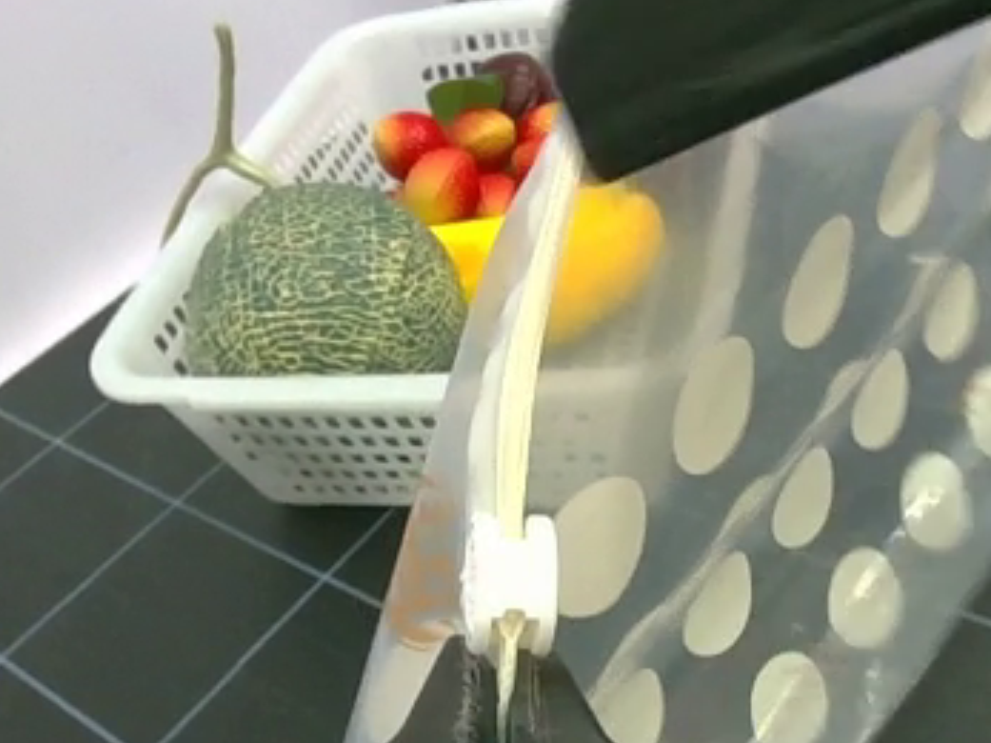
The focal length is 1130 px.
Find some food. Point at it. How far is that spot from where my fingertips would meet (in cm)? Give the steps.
Where the fingertips would meet: at (505, 675), depth: about 14.9 cm
Food: at (321, 281), depth: about 43.1 cm
Forward = object depth - fingertip depth = 43.1 - 14.9 = 28.2 cm
Right of the fingertips: about -7.7 cm
Down from the fingertips: about -11.7 cm
Total distance = sqrt(forward^2 + right^2 + down^2) = sqrt(28.2^2 + (-7.7)^2 + (-11.7)^2) = 31.5 cm
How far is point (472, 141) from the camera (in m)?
0.575
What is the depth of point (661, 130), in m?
0.118
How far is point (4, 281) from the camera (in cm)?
66.3
